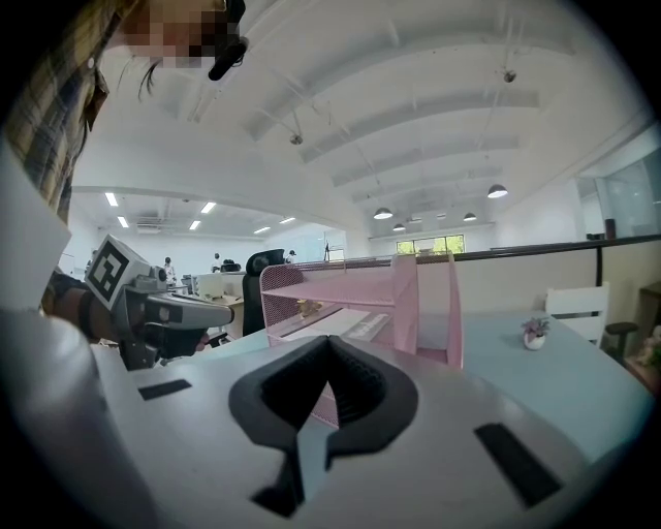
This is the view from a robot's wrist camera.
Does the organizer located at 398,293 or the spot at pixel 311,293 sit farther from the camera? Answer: The spot at pixel 311,293 sits farther back.
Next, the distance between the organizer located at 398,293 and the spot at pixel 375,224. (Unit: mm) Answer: Approximately 6064 mm.
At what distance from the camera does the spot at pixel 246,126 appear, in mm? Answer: I'd say 2056 mm.
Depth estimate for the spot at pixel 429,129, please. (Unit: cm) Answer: 227.7 cm, roughly.
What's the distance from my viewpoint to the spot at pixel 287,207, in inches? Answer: Roughly 134.2 in from the viewpoint.
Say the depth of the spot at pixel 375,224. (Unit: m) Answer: Maybe 5.809 m.
